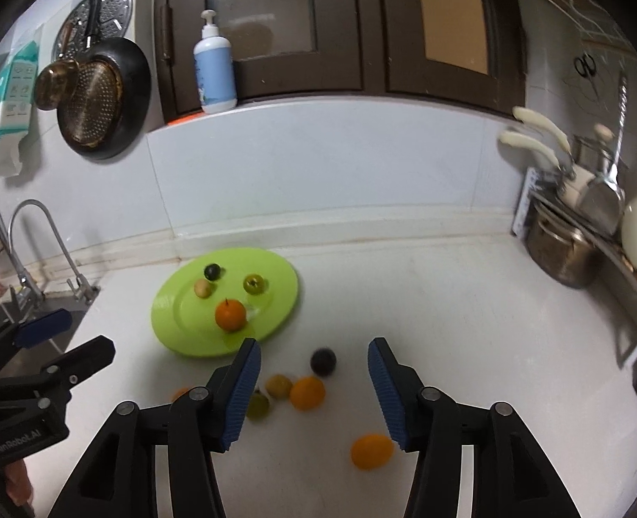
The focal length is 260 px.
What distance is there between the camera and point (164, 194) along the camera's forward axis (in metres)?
0.390

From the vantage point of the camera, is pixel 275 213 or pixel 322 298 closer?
pixel 322 298

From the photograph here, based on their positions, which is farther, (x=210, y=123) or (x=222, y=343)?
(x=210, y=123)

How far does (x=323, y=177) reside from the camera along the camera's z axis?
1.336ft

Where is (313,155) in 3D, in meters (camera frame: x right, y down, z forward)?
(-0.008, -0.161, 0.384)

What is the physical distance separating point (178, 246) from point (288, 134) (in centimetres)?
28.0

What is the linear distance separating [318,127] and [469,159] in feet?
0.905

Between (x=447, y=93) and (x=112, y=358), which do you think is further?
(x=447, y=93)

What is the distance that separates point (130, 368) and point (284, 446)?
22.6 cm

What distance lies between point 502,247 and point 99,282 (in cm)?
84.7

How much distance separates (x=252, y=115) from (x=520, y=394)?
50.7 centimetres

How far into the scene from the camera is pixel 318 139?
14.55 inches

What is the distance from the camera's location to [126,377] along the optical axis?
240mm

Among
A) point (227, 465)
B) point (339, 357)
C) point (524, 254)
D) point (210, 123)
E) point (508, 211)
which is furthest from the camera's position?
point (508, 211)

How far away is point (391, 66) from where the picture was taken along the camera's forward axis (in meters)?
0.354

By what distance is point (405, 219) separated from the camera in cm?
44.4

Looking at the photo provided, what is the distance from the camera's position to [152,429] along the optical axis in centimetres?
5.6

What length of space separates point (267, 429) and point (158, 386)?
0.143 metres

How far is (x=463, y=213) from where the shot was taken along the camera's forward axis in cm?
45.4

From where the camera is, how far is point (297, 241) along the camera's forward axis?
0.453 meters

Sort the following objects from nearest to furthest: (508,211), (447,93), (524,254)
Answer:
(447,93), (524,254), (508,211)

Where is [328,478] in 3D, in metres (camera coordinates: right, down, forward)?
(0.010, 0.185, 0.163)

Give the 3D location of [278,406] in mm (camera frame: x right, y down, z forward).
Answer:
(-39, 144, 226)
